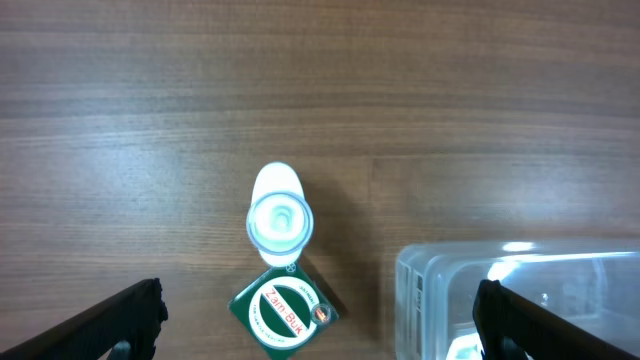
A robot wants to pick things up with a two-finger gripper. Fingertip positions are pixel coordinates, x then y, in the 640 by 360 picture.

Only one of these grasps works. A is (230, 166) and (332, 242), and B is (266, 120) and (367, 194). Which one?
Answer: A

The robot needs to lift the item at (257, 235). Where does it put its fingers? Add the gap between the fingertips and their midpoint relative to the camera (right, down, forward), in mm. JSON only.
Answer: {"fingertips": [[234, 205], [326, 205]], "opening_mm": 56, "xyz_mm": [-24, 15, 198]}

